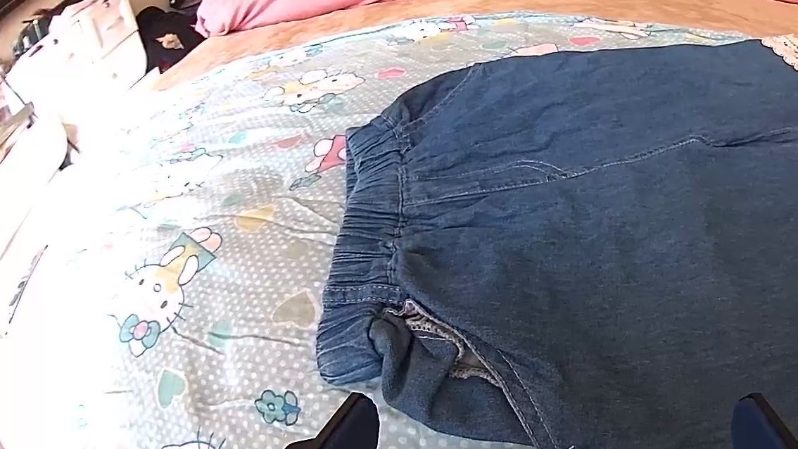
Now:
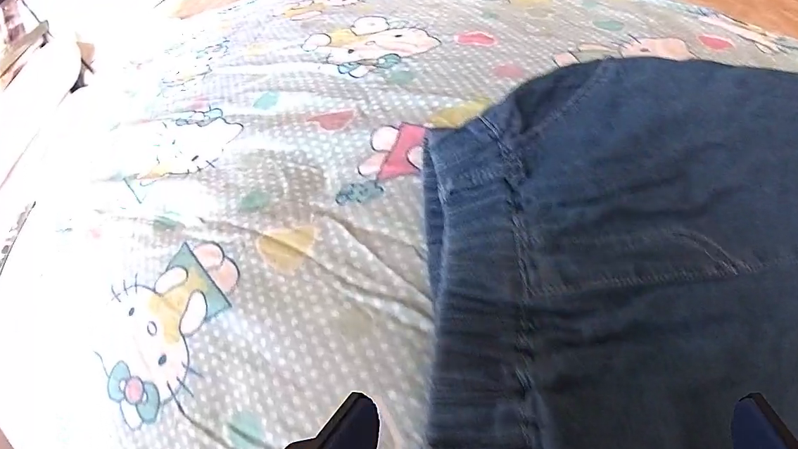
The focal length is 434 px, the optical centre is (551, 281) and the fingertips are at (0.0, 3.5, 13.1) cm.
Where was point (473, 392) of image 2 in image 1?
[358, 256]
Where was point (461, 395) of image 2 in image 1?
[350, 258]
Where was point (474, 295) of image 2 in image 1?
[366, 208]
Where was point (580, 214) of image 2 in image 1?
[443, 159]
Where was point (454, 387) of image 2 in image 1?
[346, 255]
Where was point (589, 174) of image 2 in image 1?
[452, 136]
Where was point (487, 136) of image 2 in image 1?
[385, 126]
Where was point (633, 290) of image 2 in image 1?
[478, 196]
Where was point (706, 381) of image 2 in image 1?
[530, 243]
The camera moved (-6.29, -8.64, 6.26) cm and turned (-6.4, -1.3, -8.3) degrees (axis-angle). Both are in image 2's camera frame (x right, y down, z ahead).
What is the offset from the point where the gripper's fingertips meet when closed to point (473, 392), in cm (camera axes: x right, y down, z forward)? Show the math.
In image 1: (358, 256)
Lens distortion: small
Corrected for the turn = (358, 256) rotated by (6.4, 1.3, 8.3) degrees = (376, 180)
Parallax in y = 180 - 392 = -212 px
Pixels from centre = 180 - 281 = -101 px
Depth = (focal length · move down - pixels from centre · move ahead) / parallax = (434 · (-8.64) - (-101) · 6.26) / (-212) = (-3749.76 - (-632.26)) / (-212) = -3117.5 / (-212) = 14.7 cm
Right of the camera ≈ -2.7 cm
Down from the camera ≈ 3.9 cm
Offset = (right, down, depth) - fingertips = (-2.7, 3.9, 14.7) - (0.0, 3.5, 13.1) = (-2.7, 0.4, 1.6) cm
Would closing now pinch that exact spot? no
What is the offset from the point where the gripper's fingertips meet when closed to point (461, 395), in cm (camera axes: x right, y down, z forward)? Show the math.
In image 1: (350, 258)
Lens distortion: large, but it mostly cancels out here
Corrected for the turn = (350, 258) rotated by (6.4, 1.3, 8.3) degrees = (368, 181)
Parallax in y = 181 - 395 = -214 px
Pixels from centre = 181 - 281 = -100 px
Depth = (focal length · move down - pixels from centre · move ahead) / parallax = (434 · (-8.64) - (-100) · 6.26) / (-214) = (-3749.76 - (-626)) / (-214) = -3123.76 / (-214) = 14.6 cm
Right of the camera ≈ -3.1 cm
Down from the camera ≈ 4.0 cm
Offset = (right, down, depth) - fingertips = (-3.1, 4.0, 14.6) - (0.0, 3.5, 13.1) = (-3.1, 0.5, 1.5) cm
Would closing now pinch that exact spot? maybe
